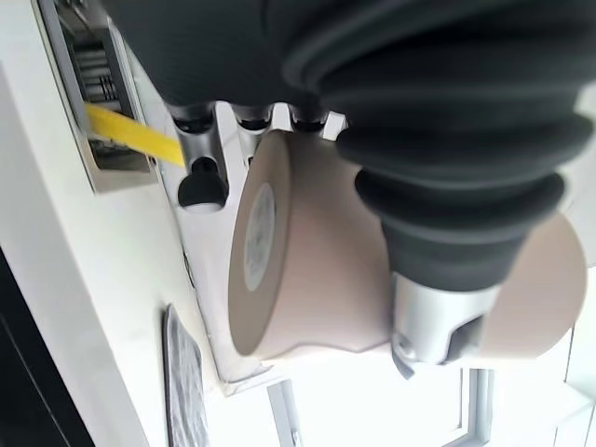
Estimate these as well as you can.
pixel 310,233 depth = 8.7 cm
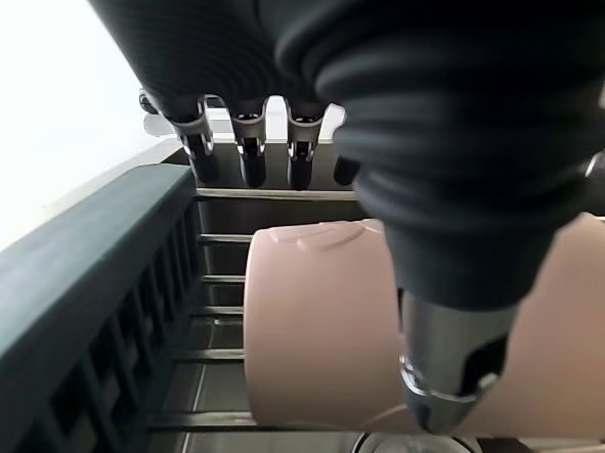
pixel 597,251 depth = 10.4 cm
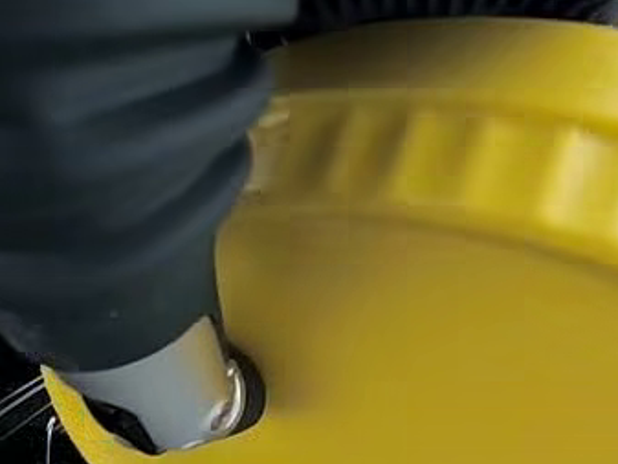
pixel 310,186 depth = 8.1 cm
